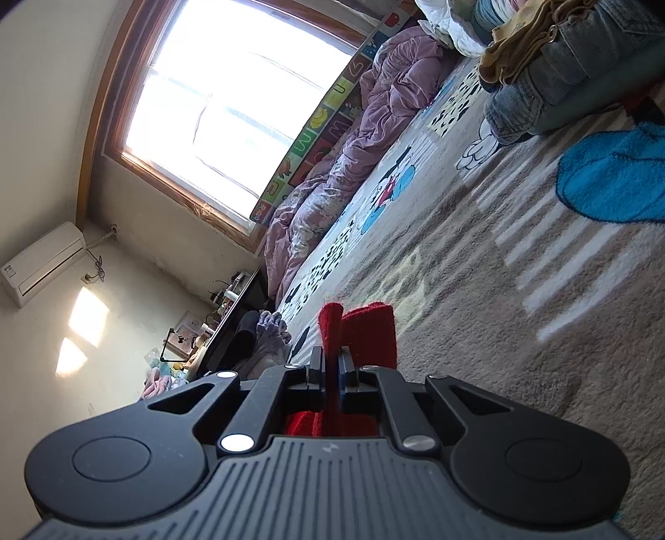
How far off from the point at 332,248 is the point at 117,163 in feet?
6.969

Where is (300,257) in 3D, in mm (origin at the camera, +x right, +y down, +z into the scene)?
(-137, -106, 1516)

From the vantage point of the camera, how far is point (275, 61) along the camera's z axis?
146.7cm

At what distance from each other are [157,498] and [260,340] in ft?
1.821

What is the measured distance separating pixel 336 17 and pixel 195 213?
1.587 meters

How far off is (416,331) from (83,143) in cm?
269.3

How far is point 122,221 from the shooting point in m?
2.229

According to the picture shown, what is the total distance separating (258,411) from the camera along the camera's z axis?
6.7 cm

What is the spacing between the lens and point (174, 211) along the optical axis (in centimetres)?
207.1

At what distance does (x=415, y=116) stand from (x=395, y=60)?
0.993 ft

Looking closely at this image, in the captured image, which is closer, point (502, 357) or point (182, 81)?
point (502, 357)

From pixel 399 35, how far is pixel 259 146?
1073 mm

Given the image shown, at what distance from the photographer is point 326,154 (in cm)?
164.1

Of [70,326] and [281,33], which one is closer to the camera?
[281,33]

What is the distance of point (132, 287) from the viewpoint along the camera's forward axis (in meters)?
2.186

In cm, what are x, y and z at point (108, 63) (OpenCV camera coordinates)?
(-152.9, -149.7, 132.0)

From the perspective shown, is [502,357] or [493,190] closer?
[502,357]

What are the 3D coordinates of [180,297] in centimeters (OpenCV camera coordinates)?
(-125.4, 15.8, 241.3)

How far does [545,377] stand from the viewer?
103 mm

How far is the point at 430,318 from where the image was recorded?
225mm

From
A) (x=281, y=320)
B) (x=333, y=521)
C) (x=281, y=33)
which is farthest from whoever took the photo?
(x=281, y=33)

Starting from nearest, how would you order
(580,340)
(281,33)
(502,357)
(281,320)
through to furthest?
1. (580,340)
2. (502,357)
3. (281,320)
4. (281,33)

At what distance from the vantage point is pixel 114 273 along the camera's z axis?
2.141m
